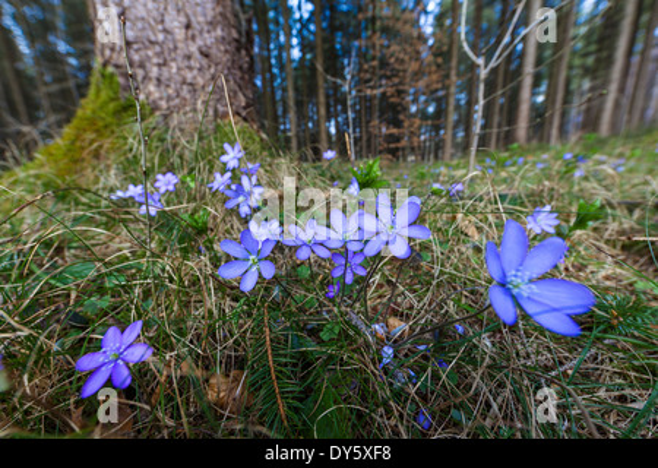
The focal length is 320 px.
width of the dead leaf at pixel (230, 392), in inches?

0.8

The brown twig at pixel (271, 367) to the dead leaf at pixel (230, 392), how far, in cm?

3.2

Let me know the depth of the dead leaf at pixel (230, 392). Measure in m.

0.151

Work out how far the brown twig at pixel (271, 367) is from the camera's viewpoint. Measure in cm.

13.6

